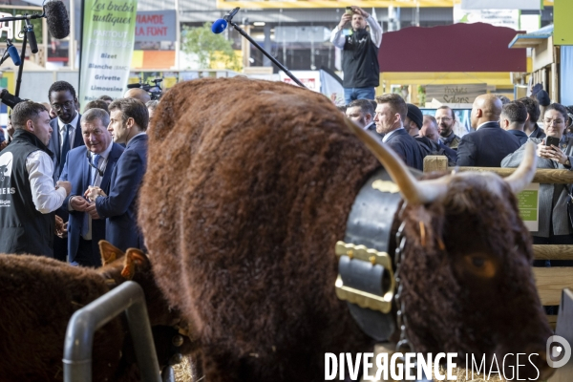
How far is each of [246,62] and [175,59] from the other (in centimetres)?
349

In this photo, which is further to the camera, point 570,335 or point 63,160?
point 63,160

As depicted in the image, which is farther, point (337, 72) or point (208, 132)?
point (337, 72)

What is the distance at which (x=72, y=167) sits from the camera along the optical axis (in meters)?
5.62

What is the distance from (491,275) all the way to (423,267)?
8.0 inches

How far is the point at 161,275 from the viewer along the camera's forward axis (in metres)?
2.81

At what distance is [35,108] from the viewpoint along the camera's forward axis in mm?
5418

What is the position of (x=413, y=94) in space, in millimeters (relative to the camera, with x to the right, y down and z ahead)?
(2596, -1988, 14320)

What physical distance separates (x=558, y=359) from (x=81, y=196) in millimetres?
3731

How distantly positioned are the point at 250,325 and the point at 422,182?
0.76 metres

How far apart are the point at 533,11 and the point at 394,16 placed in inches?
265

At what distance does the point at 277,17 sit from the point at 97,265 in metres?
34.3

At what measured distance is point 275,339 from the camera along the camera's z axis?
231 cm

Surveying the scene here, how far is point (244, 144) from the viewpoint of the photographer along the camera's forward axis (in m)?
2.41

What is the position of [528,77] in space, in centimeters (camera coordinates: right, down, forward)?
(516, -241, 1489)

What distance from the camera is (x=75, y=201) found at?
16.9 feet

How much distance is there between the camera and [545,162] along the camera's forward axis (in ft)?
17.9

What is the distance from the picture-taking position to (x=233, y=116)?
8.34 ft

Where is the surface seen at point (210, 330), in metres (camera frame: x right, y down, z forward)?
(-0.27, 0.49, 2.47)

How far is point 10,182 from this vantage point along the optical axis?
514 cm

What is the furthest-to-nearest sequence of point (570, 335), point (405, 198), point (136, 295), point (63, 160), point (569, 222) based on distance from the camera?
point (63, 160) > point (569, 222) > point (570, 335) > point (136, 295) > point (405, 198)

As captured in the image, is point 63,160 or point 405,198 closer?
point 405,198

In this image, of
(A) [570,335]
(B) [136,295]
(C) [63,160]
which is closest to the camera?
(B) [136,295]
